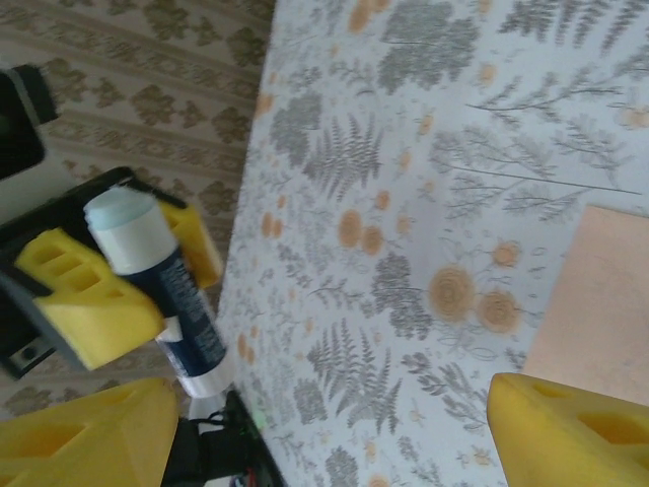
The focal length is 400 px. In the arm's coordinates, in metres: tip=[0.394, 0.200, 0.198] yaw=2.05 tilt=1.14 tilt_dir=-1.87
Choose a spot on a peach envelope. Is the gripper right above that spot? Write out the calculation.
Peach envelope: at (598, 304)
Going straight down, the gripper lands at: (644, 363)
Offset right in the picture: about -0.016 m
Offset up in the picture: about 0.030 m
Picture right, in the arm's axes = (cos(yaw), sin(yaw)) = (cos(2.05), sin(2.05)) = (-0.461, 0.887)
Picture up, in the arm's axes = (-sin(yaw), cos(yaw)) = (-0.887, -0.461)
Move = offset right * picture right + offset up * picture up = -0.016 * (-0.461, 0.887) + 0.030 * (-0.887, -0.461) = (-0.019, -0.028) m
Target = tip + move = (0.394, 0.200) + (-0.019, -0.028) = (0.375, 0.172) m
Distance to move = sqrt((-0.019)^2 + (-0.028)^2) = 0.034 m
Lined up (within 0.02 m)? 0.034 >= 0.02, so no
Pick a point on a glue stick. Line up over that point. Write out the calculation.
Glue stick: at (158, 278)
Going straight down, the gripper lands at: (644, 363)
Offset right in the picture: about -0.068 m
Offset up in the picture: about 0.036 m
Picture right, in the arm's axes = (cos(yaw), sin(yaw)) = (cos(2.05), sin(2.05)) = (-0.461, 0.887)
Picture up, in the arm's axes = (-sin(yaw), cos(yaw)) = (-0.887, -0.461)
Move = offset right * picture right + offset up * picture up = -0.068 * (-0.461, 0.887) + 0.036 * (-0.887, -0.461) = (-0.001, -0.077) m
Target = tip + move = (0.394, 0.200) + (-0.001, -0.077) = (0.393, 0.123) m
Distance to move = sqrt((-0.001)^2 + (-0.077)^2) = 0.077 m
Lined up before moving (within 0.02 m)? 0.077 >= 0.02, so no
